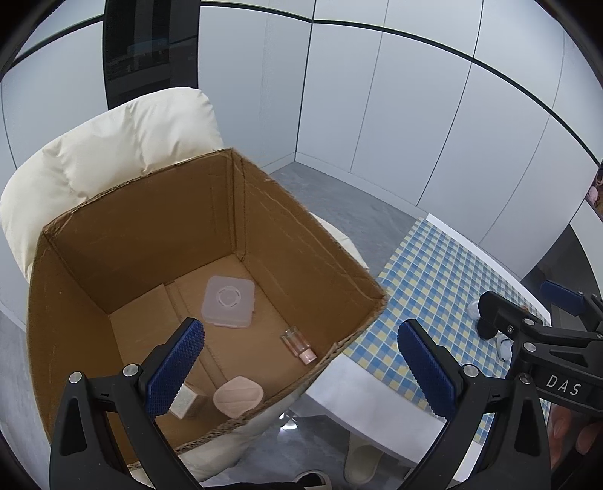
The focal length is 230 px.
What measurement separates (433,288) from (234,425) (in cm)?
40.6

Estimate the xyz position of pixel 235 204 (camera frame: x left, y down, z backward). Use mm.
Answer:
(99, -76, -340)

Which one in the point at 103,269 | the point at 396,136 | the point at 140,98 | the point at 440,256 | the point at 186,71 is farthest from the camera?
the point at 396,136

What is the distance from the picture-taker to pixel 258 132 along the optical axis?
1.106 m

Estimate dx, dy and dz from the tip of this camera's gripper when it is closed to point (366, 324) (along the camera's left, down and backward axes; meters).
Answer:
(-0.046, 0.013, -0.017)

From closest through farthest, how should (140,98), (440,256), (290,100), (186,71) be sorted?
1. (140,98)
2. (440,256)
3. (186,71)
4. (290,100)

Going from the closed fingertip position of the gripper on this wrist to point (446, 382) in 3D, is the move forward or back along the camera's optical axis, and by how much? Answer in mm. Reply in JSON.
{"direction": "back", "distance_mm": 71}

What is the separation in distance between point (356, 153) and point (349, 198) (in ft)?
0.910

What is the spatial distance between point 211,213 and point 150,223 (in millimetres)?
94

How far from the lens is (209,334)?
31.9 centimetres

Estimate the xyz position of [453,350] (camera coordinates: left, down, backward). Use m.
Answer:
(-0.258, 0.161, -0.301)

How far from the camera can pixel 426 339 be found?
0.084 metres

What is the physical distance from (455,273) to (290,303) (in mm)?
358

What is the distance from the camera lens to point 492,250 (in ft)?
3.331

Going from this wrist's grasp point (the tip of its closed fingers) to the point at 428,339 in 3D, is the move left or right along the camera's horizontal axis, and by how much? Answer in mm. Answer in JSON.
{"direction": "right", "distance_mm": 56}

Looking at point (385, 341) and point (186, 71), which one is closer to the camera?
point (385, 341)

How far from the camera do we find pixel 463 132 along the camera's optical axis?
0.803 metres

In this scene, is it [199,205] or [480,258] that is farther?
[480,258]

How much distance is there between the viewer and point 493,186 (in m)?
0.843

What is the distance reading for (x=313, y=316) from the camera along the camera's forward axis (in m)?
0.283

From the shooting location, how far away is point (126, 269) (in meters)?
0.276

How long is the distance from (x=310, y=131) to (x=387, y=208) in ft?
2.253

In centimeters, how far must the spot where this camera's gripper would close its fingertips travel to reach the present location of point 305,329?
19.8

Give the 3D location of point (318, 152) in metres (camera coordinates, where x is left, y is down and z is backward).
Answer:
(-0.121, -0.667, -1.405)

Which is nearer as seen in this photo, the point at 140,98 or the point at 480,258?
the point at 140,98

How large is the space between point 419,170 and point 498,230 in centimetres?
58.1

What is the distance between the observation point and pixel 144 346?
280 millimetres
